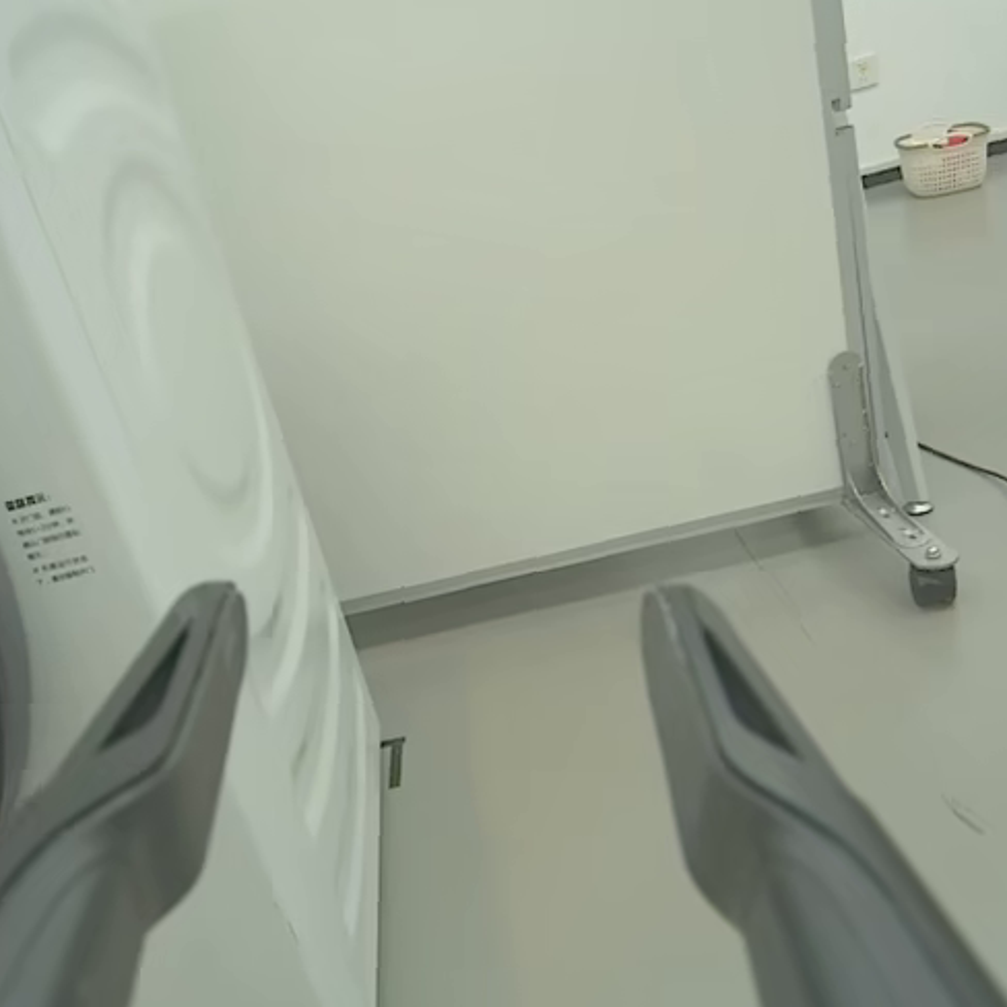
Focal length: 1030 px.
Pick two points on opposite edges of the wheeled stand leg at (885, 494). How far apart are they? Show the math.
True size ~ 24.2 cm
Edges: (830, 381), (939, 606)
Size in the image = sqrt((939 - 830)**2 + (606 - 381)**2) = 250 px
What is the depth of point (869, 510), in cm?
101.4
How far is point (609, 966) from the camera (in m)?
0.674
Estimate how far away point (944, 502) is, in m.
1.096
